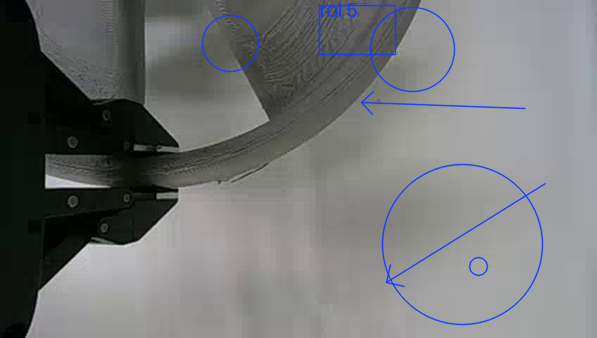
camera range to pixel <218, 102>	24.4 centimetres
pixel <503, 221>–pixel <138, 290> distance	33.3 centimetres
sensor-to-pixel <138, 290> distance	24.5 centimetres
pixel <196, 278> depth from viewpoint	25.1 centimetres
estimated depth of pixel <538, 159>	29.3 centimetres
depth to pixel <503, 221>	29.0 centimetres
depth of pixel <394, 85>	26.7 centimetres
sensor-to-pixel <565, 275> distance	30.3 centimetres
